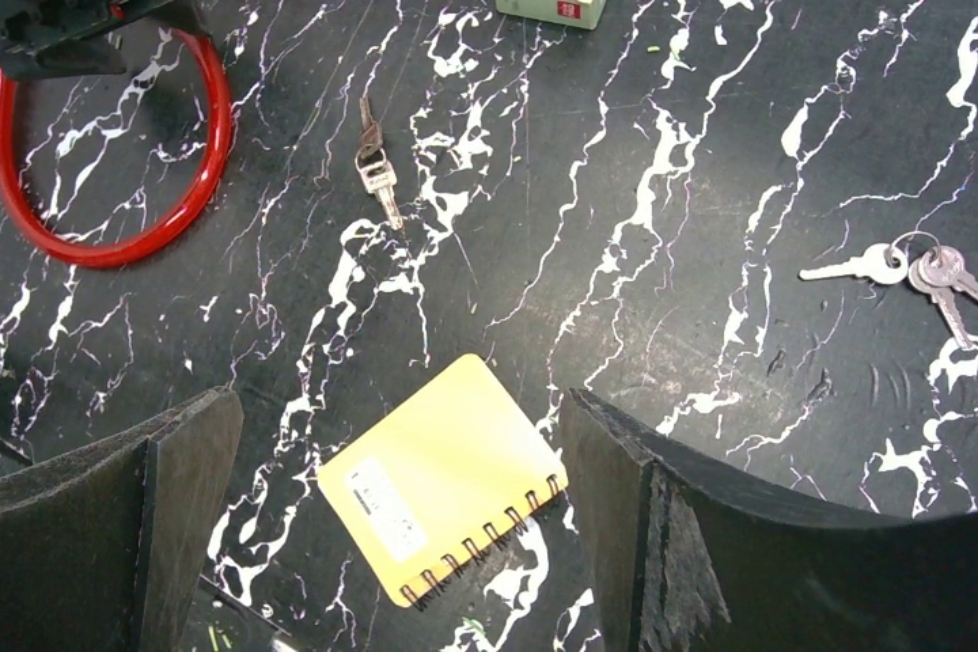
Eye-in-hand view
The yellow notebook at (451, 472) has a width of 0.104 metres.
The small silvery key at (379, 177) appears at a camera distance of 0.326 metres.
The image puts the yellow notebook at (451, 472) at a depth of 0.287 metres.
